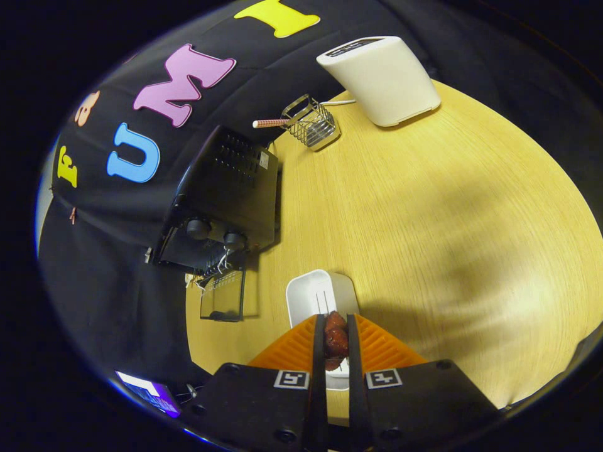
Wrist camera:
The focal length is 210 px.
1. I'd like the distance from the camera to the white tray at x=311, y=292.
A. 24.9 centimetres
B. 91.7 centimetres
C. 47.8 centimetres
A.
2. How far from the camera would you say the point at x=233, y=252 is?
A. 36.8 centimetres
B. 24.7 centimetres
A.
3. How far back is the toaster oven at x=222, y=201 relative to the worktop at x=428, y=220, as seen by the camera?
A. 10.8 centimetres
B. 17.1 centimetres
A.
4. Depth reading at the point at x=174, y=143?
A. 100.8 centimetres
B. 64.3 centimetres
B.
